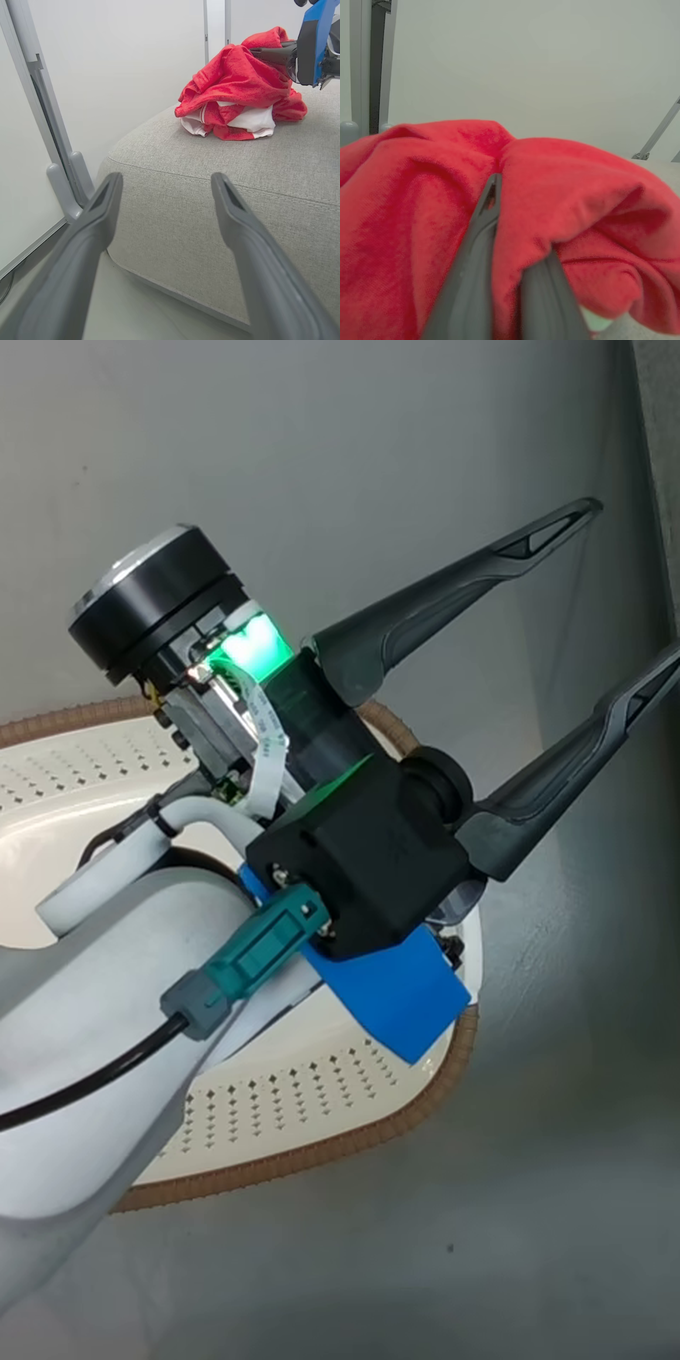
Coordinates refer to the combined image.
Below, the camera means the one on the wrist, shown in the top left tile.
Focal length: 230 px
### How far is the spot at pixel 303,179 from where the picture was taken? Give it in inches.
It's about 9.9 inches away.

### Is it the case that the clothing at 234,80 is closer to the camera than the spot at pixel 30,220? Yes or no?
Yes.

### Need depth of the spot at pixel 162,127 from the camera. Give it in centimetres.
It's 41.4 centimetres away.

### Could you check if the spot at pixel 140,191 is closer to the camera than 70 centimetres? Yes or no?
Yes.

